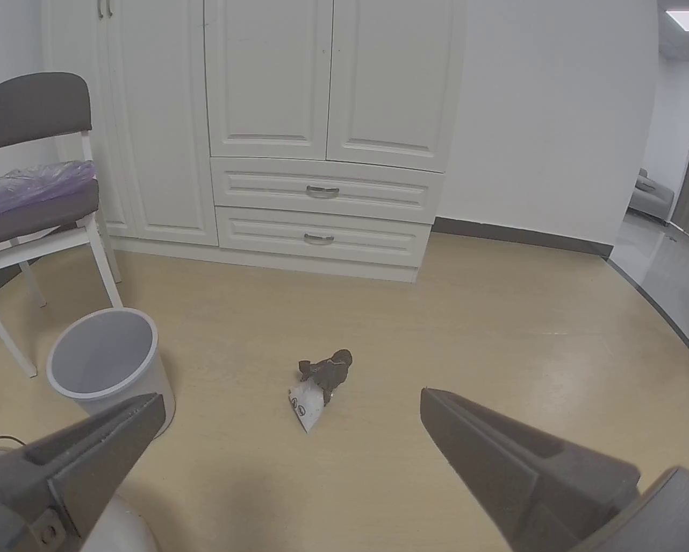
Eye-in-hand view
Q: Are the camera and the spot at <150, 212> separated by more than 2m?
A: no
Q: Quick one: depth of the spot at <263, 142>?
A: It's 81.8cm away.
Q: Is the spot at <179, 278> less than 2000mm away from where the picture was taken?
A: yes
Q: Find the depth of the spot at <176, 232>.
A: 99.5cm, roughly.
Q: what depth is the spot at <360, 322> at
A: Roughly 91.5cm from the viewpoint.
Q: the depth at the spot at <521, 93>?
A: About 118.3cm from the camera.
